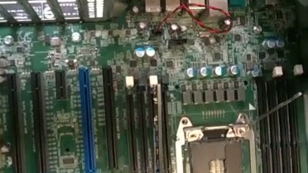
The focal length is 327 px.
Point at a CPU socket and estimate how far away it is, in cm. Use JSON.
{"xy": [218, 170], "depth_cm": 30.2}
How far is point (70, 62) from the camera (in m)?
0.288
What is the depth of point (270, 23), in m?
0.311
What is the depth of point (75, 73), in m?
0.291
